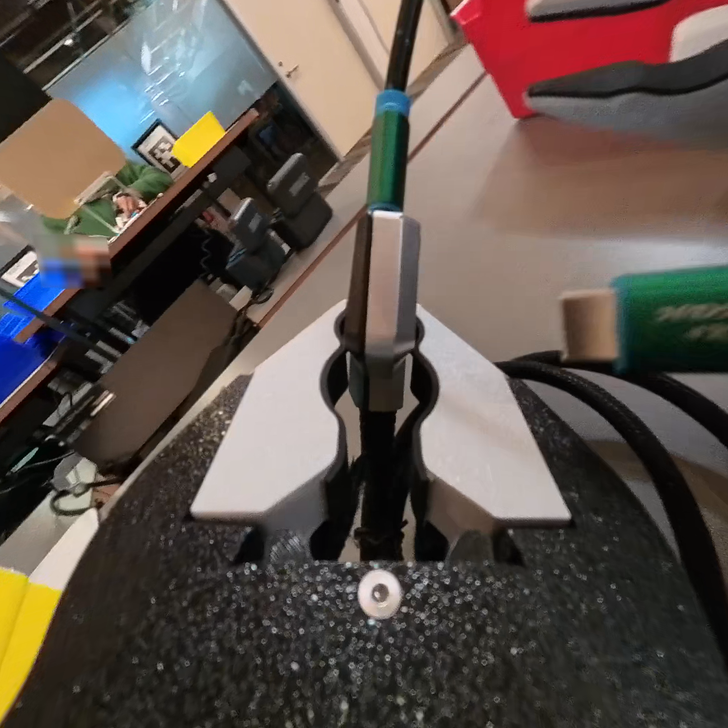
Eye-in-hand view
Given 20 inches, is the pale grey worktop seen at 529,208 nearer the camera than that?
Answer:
Yes.
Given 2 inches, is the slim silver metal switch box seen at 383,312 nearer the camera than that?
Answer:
No.
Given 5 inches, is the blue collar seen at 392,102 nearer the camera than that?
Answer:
Yes.
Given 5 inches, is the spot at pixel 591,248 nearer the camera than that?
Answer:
No.
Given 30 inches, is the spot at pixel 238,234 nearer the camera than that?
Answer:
Yes.
